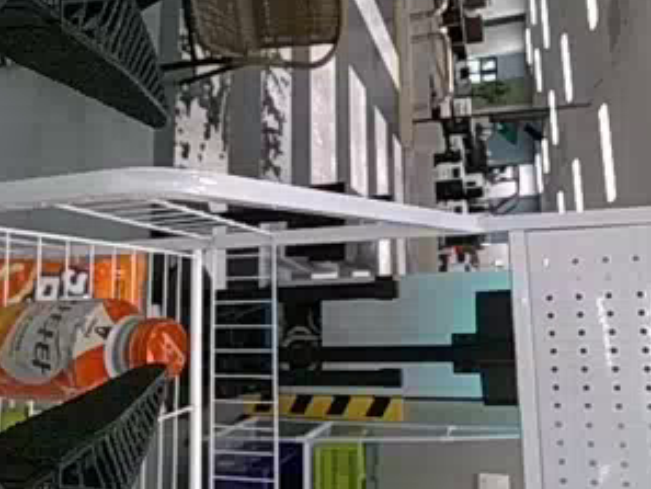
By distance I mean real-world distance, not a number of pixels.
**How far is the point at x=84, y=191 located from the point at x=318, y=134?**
roughly 3.42 metres

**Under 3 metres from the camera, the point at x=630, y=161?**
no

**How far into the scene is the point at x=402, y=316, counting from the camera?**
roughly 2.15 metres

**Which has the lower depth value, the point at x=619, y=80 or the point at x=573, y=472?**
the point at x=573, y=472

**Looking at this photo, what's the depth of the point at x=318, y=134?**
roughly 3.61 metres

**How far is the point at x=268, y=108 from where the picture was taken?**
roughly 2.88 metres

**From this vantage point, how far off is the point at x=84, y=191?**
roughly 0.28 metres

